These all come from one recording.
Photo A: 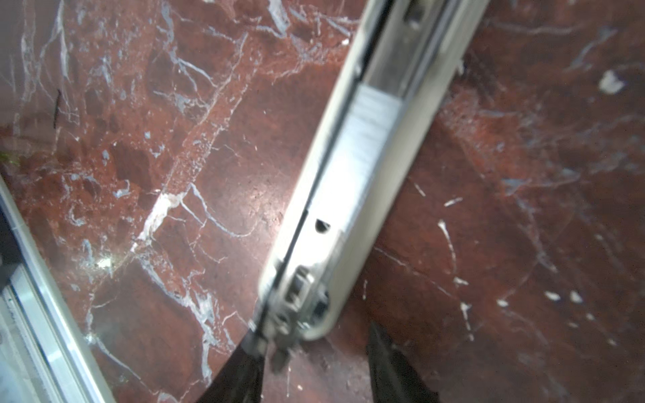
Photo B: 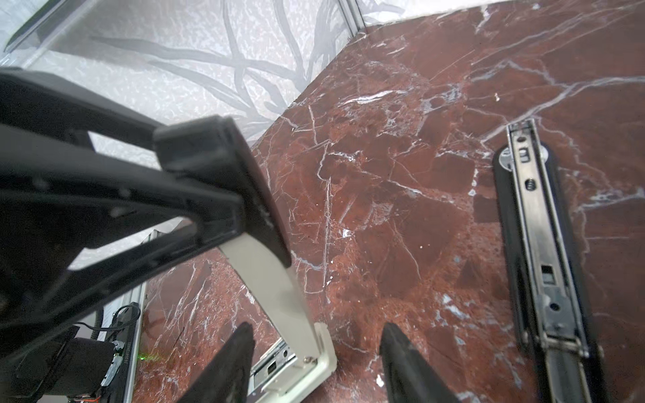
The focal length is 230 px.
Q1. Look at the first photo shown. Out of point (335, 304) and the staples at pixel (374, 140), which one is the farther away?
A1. Of point (335, 304) and the staples at pixel (374, 140), the more distant from the viewpoint is point (335, 304).

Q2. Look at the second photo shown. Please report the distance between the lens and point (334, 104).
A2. The depth of point (334, 104) is 41.8 centimetres.

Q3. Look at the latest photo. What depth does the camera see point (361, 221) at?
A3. From the look of it, point (361, 221) is 24.6 centimetres from the camera.

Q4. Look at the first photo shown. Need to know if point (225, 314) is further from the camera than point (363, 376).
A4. Yes

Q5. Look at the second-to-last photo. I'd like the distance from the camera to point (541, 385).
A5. Point (541, 385) appears at a camera distance of 8.0 centimetres.

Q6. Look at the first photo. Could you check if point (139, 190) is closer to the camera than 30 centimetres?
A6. Yes

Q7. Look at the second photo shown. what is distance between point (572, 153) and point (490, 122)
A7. The estimated distance from point (490, 122) to point (572, 153) is 6.7 centimetres.

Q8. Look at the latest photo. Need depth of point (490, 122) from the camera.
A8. The camera's distance to point (490, 122) comes out to 22.2 centimetres.

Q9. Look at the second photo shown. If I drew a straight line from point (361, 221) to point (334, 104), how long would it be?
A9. Point (361, 221) and point (334, 104) sit about 25.5 centimetres from each other.

